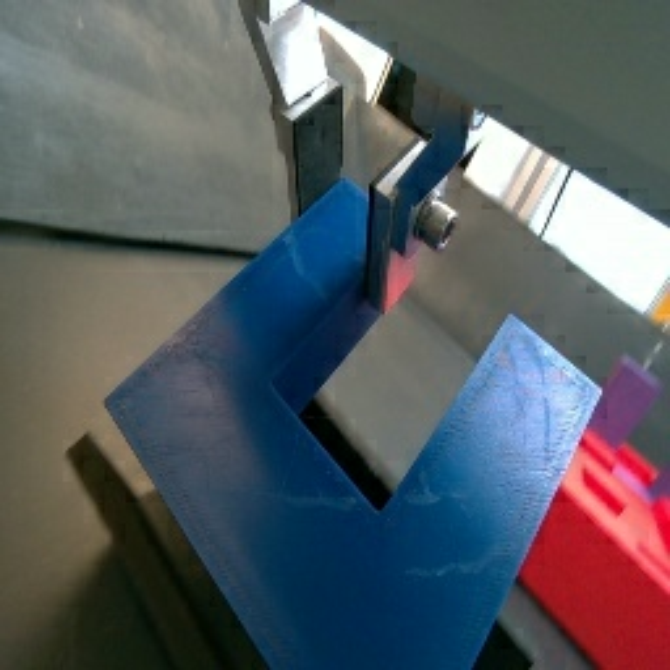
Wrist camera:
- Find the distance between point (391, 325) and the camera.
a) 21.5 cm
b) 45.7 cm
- b) 45.7 cm
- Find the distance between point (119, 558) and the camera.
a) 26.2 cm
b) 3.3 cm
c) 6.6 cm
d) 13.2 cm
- d) 13.2 cm
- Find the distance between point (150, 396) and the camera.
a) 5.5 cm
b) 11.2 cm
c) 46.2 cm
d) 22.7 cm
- b) 11.2 cm
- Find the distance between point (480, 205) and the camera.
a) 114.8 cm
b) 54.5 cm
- b) 54.5 cm
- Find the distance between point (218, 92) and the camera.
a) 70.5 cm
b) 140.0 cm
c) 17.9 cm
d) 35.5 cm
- d) 35.5 cm
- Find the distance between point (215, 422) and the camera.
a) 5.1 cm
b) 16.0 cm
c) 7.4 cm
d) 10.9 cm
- d) 10.9 cm
